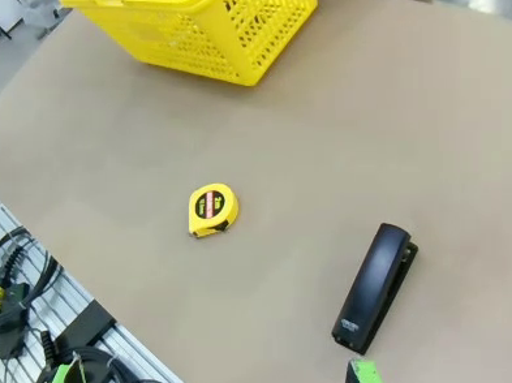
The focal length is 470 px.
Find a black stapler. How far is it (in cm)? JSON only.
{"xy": [390, 255], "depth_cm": 39.0}
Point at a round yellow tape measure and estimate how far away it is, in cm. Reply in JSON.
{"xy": [214, 203], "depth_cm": 54.9}
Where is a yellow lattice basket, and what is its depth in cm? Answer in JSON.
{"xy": [211, 4], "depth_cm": 48.6}
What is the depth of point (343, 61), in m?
0.587
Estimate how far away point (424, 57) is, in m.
0.529
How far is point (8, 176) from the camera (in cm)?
84.0
